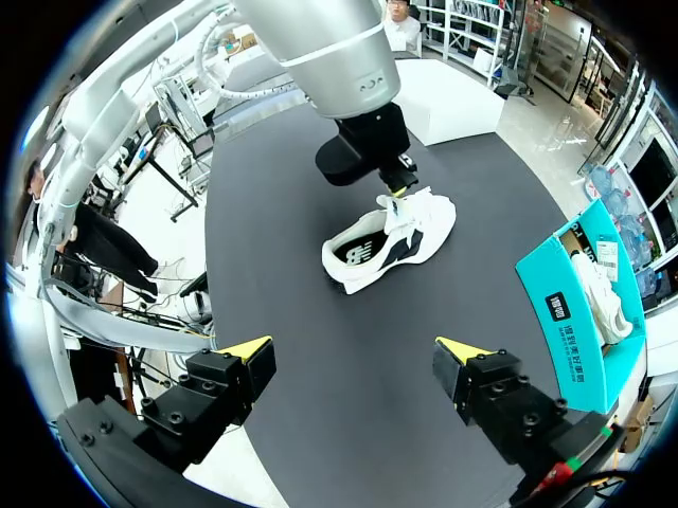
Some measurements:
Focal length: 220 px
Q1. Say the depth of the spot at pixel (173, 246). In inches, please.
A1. roughly 60.7 inches

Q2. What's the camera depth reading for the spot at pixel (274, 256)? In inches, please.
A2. roughly 18.8 inches

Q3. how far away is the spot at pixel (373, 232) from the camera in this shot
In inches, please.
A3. roughly 16.5 inches

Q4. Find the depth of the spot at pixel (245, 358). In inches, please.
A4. roughly 3.4 inches

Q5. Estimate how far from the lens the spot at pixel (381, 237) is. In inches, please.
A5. roughly 16.5 inches

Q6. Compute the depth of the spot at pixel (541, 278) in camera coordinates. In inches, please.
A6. roughly 12.6 inches

